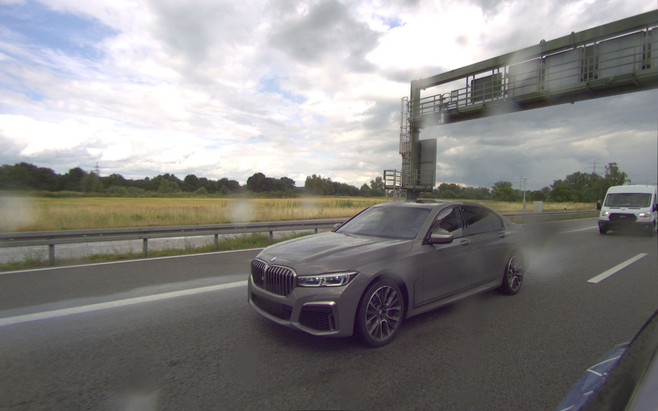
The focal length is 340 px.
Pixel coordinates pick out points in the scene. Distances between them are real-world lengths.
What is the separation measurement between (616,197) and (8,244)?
24.4 meters

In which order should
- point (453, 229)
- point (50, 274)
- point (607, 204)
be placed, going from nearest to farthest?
point (453, 229) → point (50, 274) → point (607, 204)

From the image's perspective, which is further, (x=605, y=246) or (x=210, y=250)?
(x=605, y=246)

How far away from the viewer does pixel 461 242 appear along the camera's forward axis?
4.48 meters

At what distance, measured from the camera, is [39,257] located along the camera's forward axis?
28.8ft

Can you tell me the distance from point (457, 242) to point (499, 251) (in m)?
1.15

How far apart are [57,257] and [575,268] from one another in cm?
1270

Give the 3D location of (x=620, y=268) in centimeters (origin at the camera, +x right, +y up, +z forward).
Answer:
(666, -145, 765)

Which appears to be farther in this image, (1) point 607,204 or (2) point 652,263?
(1) point 607,204

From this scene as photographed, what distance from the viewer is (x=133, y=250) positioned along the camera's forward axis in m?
10.4

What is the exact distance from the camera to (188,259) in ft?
27.3

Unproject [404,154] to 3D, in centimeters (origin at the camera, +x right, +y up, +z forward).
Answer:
(530, 301, 2259)

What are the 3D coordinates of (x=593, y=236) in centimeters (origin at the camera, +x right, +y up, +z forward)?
(1143, -143, 1445)

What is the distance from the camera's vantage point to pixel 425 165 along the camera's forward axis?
22767mm

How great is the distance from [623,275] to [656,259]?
10.4 feet

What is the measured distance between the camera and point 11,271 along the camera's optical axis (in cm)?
679

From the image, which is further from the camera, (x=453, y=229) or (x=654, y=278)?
(x=654, y=278)

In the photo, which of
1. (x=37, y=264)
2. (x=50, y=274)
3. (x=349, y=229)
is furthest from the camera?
(x=37, y=264)

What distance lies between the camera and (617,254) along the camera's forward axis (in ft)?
31.2

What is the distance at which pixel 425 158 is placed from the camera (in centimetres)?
2276

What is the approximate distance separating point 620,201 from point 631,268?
13.0 meters

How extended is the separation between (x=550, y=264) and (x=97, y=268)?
10141 mm

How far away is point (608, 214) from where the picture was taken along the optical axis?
1633cm
